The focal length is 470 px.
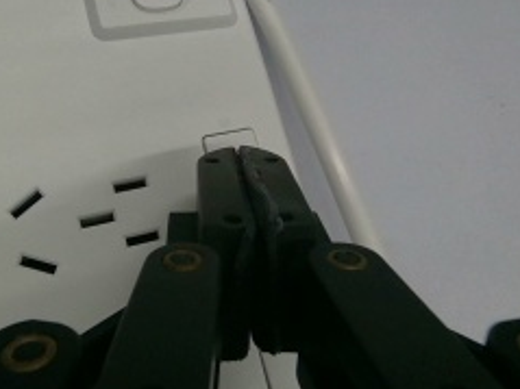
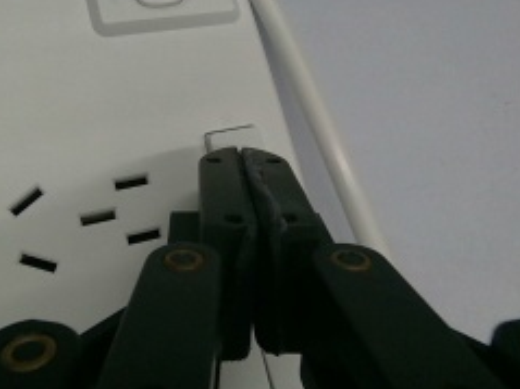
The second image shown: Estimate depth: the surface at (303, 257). 0.079 meters
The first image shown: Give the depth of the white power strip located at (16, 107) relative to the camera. 0.103 meters
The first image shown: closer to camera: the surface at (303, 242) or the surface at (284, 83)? The surface at (303, 242)
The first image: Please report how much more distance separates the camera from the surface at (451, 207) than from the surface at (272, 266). 0.088 meters
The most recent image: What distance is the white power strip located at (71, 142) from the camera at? 0.104 meters
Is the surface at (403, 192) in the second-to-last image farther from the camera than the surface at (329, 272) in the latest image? Yep
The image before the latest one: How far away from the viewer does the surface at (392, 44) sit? 0.175 meters
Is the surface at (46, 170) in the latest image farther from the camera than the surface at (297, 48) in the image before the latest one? Nope
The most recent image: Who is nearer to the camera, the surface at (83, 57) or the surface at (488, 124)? The surface at (83, 57)
